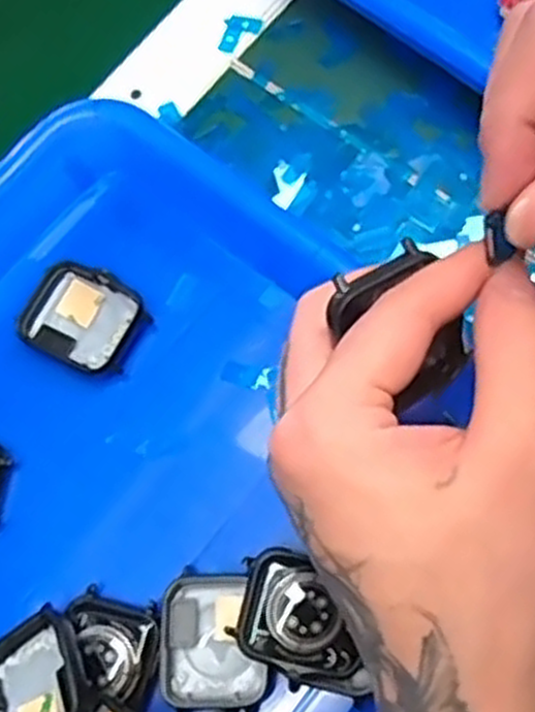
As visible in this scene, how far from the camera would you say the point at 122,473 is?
0.319 meters

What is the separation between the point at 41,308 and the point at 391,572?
0.652 feet

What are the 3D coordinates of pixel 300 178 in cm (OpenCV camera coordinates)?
(1.4, -7.4, 34.6)

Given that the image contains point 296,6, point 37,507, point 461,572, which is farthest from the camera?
point 296,6

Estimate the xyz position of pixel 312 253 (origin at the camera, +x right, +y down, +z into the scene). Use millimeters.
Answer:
(17, -38, 307)

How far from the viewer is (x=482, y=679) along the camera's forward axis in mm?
185

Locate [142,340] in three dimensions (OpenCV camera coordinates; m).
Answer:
(-0.048, -0.006, 0.330)

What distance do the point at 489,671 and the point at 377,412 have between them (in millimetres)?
65

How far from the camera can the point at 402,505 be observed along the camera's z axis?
0.187m

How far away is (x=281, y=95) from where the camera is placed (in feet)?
1.187

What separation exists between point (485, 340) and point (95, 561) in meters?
0.174

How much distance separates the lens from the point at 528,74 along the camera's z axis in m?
0.188

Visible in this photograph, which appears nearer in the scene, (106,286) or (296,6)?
(106,286)

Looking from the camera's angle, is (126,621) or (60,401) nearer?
(126,621)

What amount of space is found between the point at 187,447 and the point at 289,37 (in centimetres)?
18.7

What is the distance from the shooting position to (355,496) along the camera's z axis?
0.189m

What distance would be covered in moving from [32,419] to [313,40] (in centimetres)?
20.1

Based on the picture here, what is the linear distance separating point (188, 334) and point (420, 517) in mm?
164

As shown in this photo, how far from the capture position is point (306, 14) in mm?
371

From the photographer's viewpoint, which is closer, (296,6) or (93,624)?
(93,624)

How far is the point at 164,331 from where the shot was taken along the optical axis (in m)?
0.330

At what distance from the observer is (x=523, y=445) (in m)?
0.191

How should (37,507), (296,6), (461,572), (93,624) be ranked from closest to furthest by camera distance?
1. (461,572)
2. (93,624)
3. (37,507)
4. (296,6)
